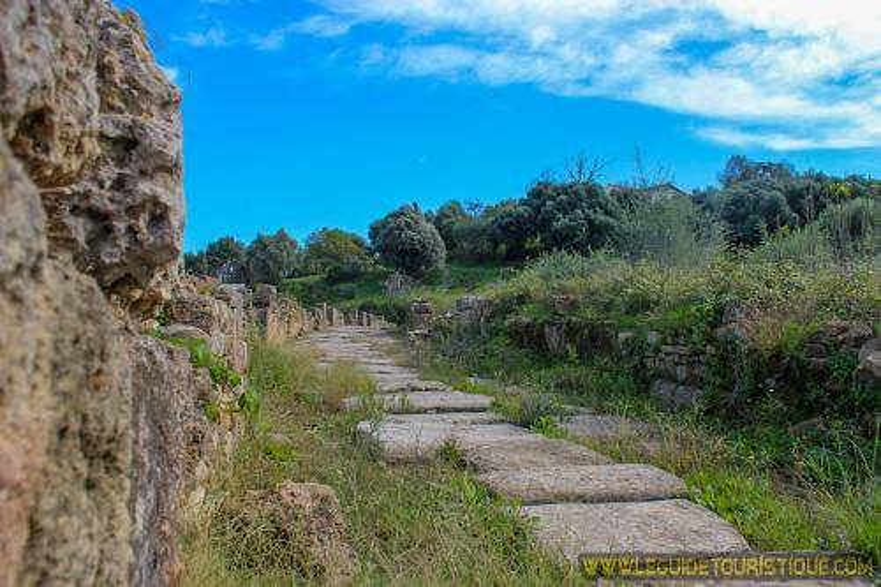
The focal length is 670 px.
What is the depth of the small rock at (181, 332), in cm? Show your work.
Endpoints: (160, 331), (208, 333)
True span ≈ 23.3 cm
Span in pixels = √((208 - 160)² + (333 - 331)²) = 48 px
Distance = focal length · true span / span in pixels = 670 · 23.3 / 48 = 325.2 cm
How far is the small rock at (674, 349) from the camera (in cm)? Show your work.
Endpoints: (660, 348), (691, 351)
True span ≈ 27.4 cm
Span in pixels = √((691 - 660)² + (351 - 348)²) = 31 px
Distance = focal length · true span / span in pixels = 670 · 27.4 / 31 = 592.2 cm
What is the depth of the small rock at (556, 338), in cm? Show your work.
Endpoints: (553, 323), (556, 355)
True span ≈ 40.6 cm
Span in pixels = √((556 - 553)² + (355 - 323)²) = 32 px
Distance = focal length · true span / span in pixels = 670 · 40.6 / 32 = 850.1 cm
